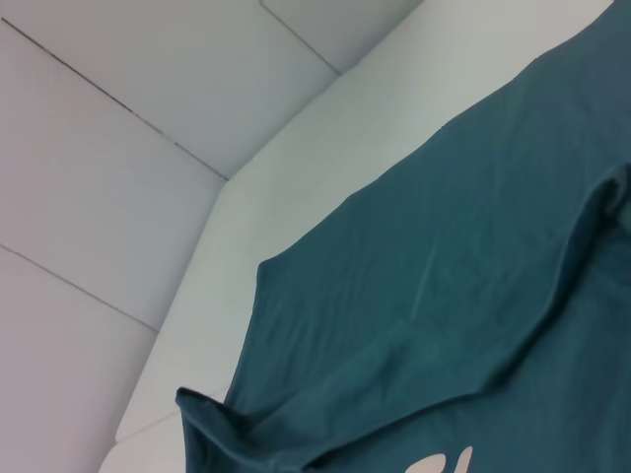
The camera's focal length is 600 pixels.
viewer distance to point (465, 32) - 0.71 meters
point (153, 124) depth estimate - 1.17 meters
point (183, 326) observed depth - 0.93 meters
point (456, 283) camera range - 0.45 meters
